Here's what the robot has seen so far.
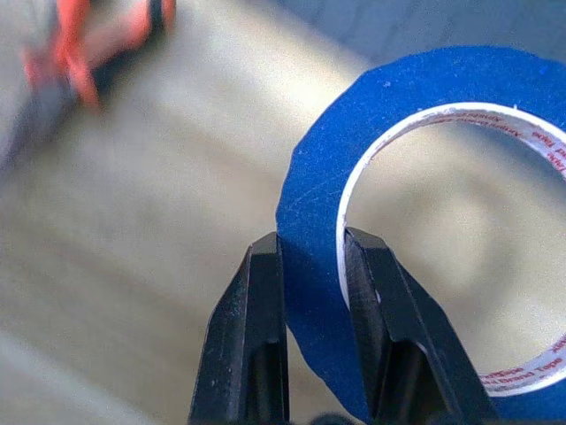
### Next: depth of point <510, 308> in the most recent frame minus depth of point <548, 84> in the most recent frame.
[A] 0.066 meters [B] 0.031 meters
A

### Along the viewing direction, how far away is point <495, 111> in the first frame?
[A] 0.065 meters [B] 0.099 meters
B

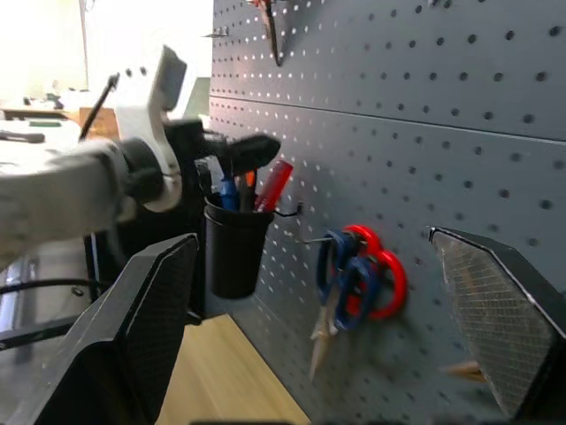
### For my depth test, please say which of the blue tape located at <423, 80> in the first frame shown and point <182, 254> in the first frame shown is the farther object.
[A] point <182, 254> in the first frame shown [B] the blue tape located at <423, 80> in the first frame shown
A

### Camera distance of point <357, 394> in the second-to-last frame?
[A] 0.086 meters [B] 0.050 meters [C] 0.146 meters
A

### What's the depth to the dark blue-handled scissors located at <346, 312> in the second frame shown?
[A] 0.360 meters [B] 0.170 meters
A

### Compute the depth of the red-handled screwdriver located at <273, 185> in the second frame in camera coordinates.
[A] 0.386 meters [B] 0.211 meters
A

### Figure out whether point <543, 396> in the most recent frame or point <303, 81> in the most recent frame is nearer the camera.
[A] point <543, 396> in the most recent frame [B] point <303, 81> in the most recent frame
A

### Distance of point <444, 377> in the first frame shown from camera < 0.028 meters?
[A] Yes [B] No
B

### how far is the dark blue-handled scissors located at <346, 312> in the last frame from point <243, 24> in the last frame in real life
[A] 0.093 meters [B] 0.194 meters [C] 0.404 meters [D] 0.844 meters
C

